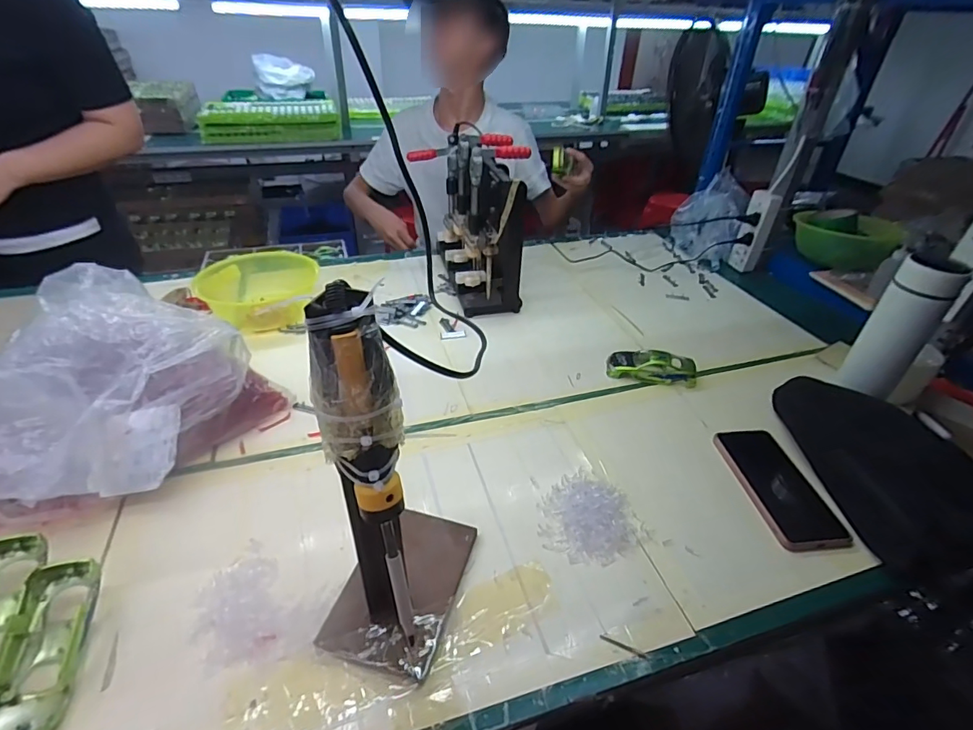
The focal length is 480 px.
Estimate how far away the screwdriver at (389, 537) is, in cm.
36.2
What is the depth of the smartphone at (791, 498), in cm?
56.9
